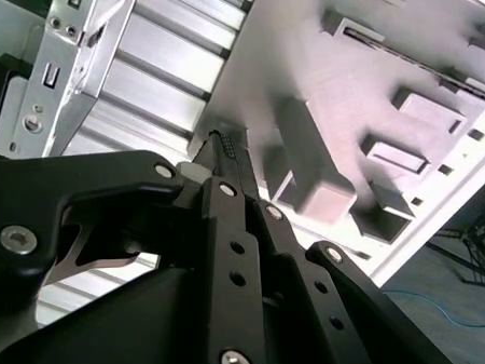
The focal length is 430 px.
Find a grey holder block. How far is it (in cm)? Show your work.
Pixel: (410, 103)
Edge pixels: (394, 96), (462, 127)
Span in the image = √((462 − 394)² + (127 − 96)²) = 75 px
Actual span ≈ 6.3 cm
Distance = focal length × actual span ÷ span in the image = 430 × 6.3 ÷ 75 = 36.1 cm
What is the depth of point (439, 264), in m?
1.513
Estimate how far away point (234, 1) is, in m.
0.329
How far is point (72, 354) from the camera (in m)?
0.063
